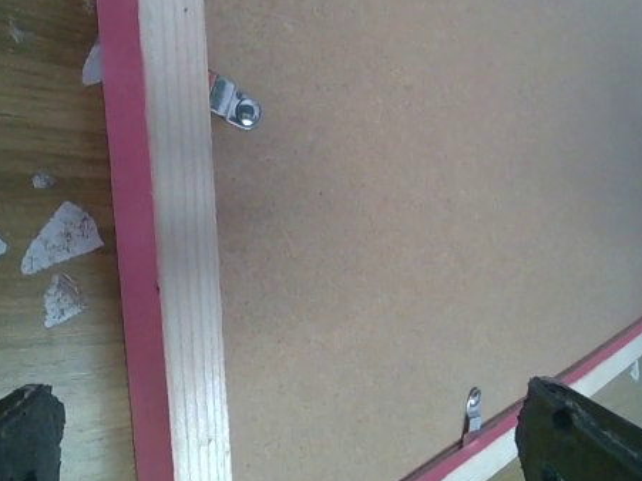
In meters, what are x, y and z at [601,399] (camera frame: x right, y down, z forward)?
(0.163, 0.092, 0.338)

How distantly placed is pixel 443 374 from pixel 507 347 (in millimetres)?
48

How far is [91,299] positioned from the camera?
0.119 metres

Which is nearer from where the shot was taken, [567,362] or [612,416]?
[612,416]

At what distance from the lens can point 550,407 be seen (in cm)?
9.1

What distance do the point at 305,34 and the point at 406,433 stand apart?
0.134 meters

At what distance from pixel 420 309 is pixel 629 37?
209mm

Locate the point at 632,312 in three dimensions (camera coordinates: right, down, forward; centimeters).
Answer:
(17.9, 4.1, 33.3)

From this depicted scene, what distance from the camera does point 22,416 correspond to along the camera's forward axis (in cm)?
8.4

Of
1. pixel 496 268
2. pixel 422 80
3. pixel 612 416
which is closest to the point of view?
pixel 612 416

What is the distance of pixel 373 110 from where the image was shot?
16.4cm

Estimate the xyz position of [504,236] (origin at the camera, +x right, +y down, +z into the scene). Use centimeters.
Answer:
(7.5, -0.2, 23.4)

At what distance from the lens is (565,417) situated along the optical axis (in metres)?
0.087

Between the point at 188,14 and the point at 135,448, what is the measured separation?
97mm

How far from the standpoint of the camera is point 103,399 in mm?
124

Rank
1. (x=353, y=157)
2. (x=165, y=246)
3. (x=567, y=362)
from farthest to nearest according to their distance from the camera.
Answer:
(x=567, y=362) > (x=353, y=157) > (x=165, y=246)

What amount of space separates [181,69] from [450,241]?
0.130 meters

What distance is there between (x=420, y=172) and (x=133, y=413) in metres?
0.115

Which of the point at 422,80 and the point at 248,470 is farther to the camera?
the point at 422,80

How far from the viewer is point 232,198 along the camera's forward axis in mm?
133

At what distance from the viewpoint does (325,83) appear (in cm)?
15.0

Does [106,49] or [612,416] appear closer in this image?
[612,416]

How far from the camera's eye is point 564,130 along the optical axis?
261mm
